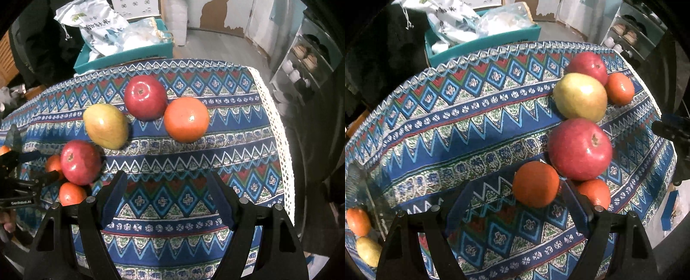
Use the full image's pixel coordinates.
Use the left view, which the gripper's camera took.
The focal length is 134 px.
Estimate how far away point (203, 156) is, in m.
0.20
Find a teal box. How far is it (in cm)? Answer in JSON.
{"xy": [125, 58], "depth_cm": 35.2}
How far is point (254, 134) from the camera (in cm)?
19.3
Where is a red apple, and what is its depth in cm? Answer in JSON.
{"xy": [145, 96], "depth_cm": 18.2}
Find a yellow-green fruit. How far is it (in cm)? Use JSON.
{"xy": [105, 125], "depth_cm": 16.4}
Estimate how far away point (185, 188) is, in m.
0.18
